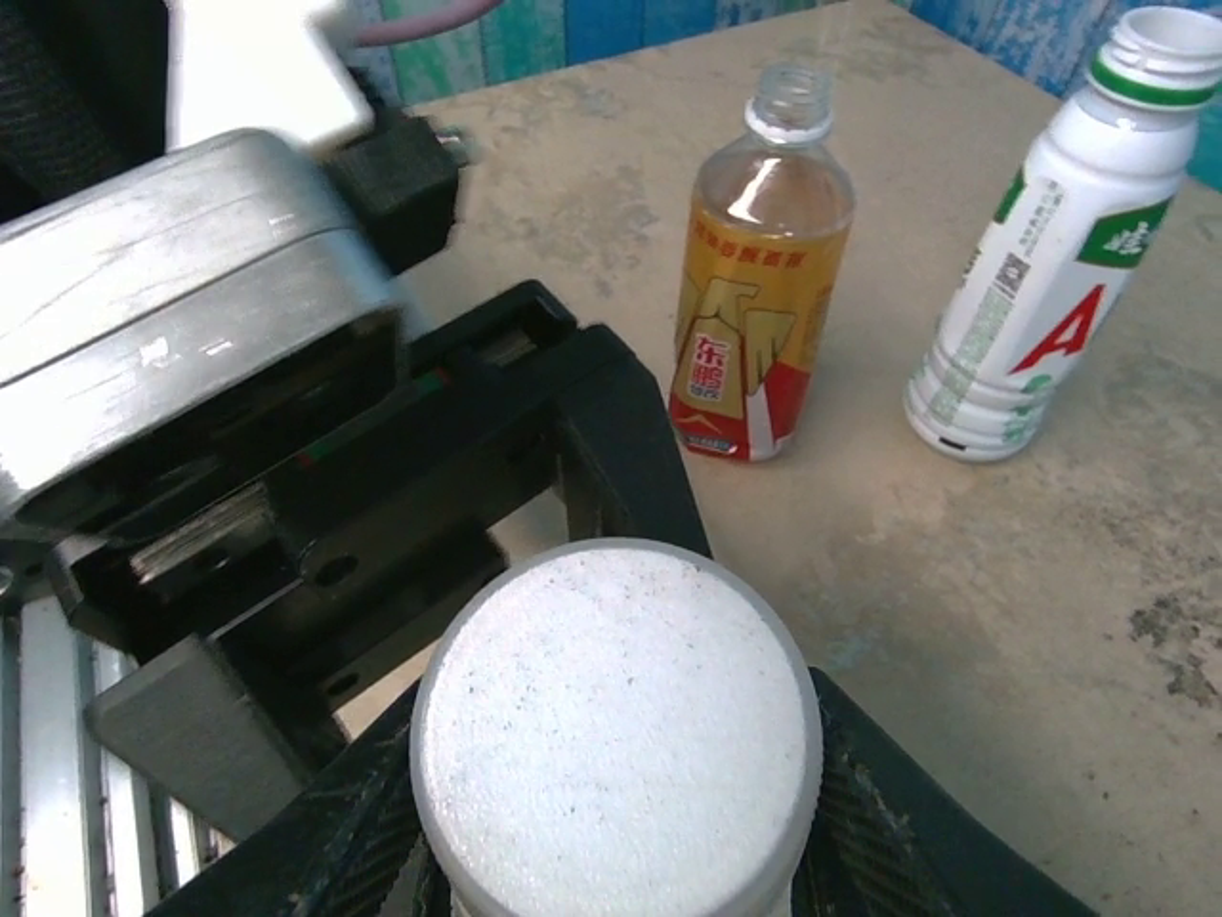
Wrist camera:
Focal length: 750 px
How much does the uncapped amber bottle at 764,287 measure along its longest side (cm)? 17.9 centimetres.
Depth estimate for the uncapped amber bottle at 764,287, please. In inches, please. 11.6 inches.
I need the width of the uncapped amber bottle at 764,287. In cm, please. 6.1 centimetres.
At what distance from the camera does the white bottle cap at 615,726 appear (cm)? 7.0 centimetres.
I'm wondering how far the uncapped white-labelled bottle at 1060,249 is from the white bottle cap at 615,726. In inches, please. 11.5 inches.
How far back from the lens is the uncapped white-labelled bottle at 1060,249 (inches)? 11.1 inches.
